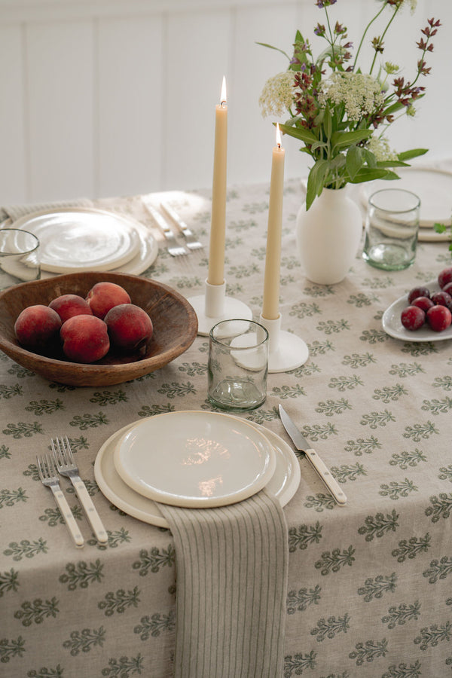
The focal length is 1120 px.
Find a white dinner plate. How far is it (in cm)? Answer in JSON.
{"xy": [151, 510], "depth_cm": 132.6}
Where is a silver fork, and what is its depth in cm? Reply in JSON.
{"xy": [78, 484], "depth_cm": 135.2}
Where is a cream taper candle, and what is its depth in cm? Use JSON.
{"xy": [219, 195], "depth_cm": 165.8}
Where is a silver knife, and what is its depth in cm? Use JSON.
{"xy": [312, 457], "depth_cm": 142.8}
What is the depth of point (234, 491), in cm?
134.7
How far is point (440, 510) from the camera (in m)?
1.385
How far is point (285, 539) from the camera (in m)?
1.308
